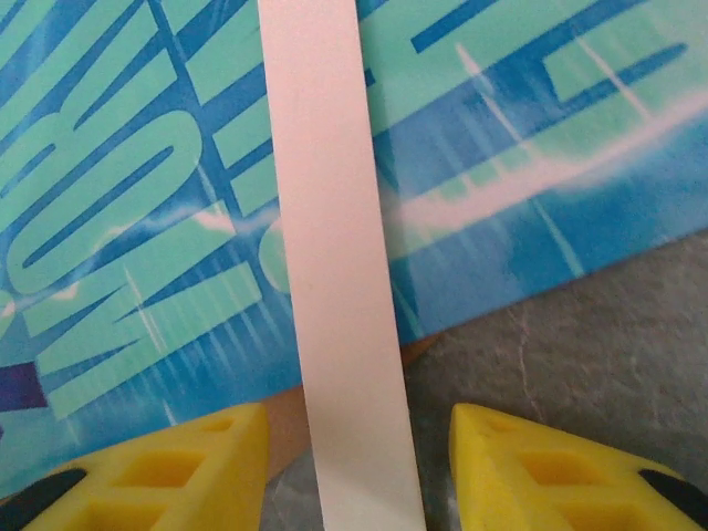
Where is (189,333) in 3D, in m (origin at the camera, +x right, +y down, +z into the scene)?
(-0.048, 0.020, 0.123)

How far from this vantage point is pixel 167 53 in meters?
0.12

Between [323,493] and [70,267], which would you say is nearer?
[323,493]

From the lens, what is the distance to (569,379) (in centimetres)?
8.4

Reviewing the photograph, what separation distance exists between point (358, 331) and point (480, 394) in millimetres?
29

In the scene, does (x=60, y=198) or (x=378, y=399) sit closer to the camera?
(x=378, y=399)

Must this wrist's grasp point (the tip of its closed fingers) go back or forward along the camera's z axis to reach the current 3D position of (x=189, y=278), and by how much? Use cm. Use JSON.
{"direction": "forward", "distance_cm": 2.9}

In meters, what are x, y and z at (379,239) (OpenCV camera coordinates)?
(0.005, -0.005, 0.092)

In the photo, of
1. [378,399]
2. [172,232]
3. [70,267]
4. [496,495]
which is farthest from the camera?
[70,267]

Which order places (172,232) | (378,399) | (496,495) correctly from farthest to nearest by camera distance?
(172,232) > (378,399) > (496,495)

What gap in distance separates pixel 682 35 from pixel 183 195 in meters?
0.12

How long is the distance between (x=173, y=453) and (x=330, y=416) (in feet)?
0.12

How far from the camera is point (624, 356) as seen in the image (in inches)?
3.16

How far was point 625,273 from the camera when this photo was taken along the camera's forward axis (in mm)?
79

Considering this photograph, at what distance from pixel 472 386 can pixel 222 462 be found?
0.05m

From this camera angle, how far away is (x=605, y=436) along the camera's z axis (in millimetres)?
82

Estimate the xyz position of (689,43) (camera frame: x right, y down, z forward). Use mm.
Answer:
(55, -36, 72)

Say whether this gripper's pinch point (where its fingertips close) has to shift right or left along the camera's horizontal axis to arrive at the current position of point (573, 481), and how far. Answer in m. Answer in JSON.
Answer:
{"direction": "right", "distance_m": 0.035}

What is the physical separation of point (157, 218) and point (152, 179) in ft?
0.04

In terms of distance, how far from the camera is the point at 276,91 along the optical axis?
0.10 meters

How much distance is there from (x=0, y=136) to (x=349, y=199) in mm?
148

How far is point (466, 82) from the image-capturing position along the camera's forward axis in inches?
3.43

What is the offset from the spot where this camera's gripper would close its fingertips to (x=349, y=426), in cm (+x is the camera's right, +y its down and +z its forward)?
(-0.2, 0.1, 0.2)

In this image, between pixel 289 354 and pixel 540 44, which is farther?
pixel 289 354

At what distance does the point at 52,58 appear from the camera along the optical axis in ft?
0.47

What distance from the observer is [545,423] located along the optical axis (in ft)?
0.28

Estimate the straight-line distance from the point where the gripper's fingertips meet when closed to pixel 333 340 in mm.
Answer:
19
